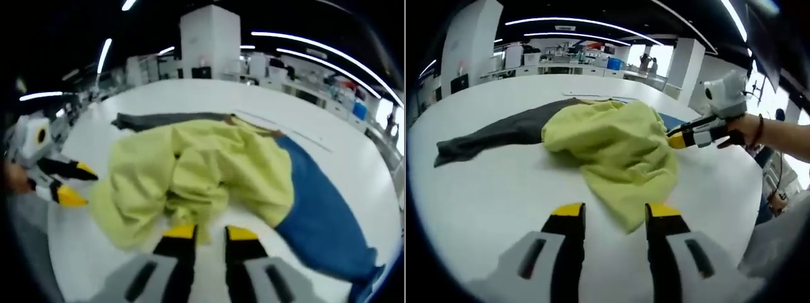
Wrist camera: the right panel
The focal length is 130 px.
Q1. What depth does the camera see the yellow garment located at x=614, y=142 at? No need to be exact.
A1. Approximately 17 centimetres

Q2. What is the depth value of the point at x=577, y=185? No need to be exact.
A2. Approximately 15 centimetres

Q3. whats closer to the camera the point at x=526, y=66 or the point at x=705, y=71
A3. The point at x=526, y=66

Q4. what depth is the point at x=547, y=141 at
No need to be exact.
A4. Approximately 16 centimetres

Q5. what is distance of the point at x=712, y=224 to the camera
No need to be exact.
A5. Approximately 12 centimetres

Q6. What's the distance between the yellow garment located at x=614, y=142 and the point at x=566, y=146? No need to be exact.
A6. Approximately 6 centimetres

Q7. Could you tell me how far apart the point at x=705, y=71 and the point at x=526, y=141 really are? No need to be exact.
A7. Approximately 594 centimetres

